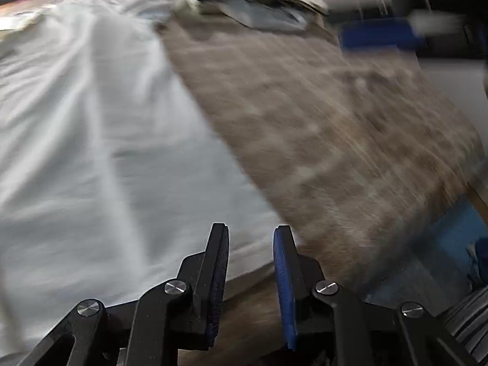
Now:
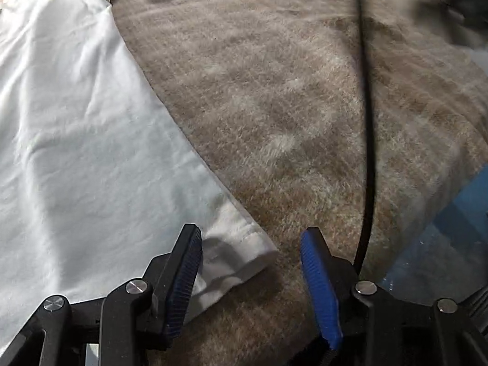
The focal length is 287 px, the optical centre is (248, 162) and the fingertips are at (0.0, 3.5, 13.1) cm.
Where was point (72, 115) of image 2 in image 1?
[144, 133]
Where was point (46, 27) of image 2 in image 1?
[100, 45]
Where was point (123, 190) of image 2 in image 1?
[193, 197]
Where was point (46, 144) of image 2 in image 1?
[124, 154]
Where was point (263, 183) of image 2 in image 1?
[290, 200]
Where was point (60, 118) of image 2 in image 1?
[133, 135]
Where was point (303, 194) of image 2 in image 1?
[318, 210]
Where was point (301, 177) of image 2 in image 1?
[317, 198]
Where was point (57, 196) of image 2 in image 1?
[138, 195]
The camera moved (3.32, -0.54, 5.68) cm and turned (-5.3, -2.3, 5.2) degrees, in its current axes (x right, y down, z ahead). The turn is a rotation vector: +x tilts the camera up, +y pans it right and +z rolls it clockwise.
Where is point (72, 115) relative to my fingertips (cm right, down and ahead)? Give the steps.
Same point in image 1: (144, 133)
Lens distortion: too large to triangulate
Depth by eye ~ 14.7 cm
Right of the camera ~ -10.6 cm
Down from the camera ~ -2.8 cm
From the fingertips = (right, down, depth) - fingertips = (-10.6, -2.8, 14.7) - (0.0, 3.5, 13.1) = (-10.6, -6.3, 1.6) cm
Is that point where the fingertips would close? no
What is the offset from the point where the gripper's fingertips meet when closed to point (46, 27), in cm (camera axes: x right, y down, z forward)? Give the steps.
Same point in image 1: (100, 45)
Lens distortion: too large to triangulate
Depth by eye ~ 20.3 cm
Right of the camera ~ -19.7 cm
Down from the camera ~ -13.2 cm
From the fingertips = (right, down, depth) - fingertips = (-19.7, -13.2, 20.3) - (0.0, 3.5, 13.1) = (-19.7, -16.7, 7.2) cm
Is that point where the fingertips would close? no
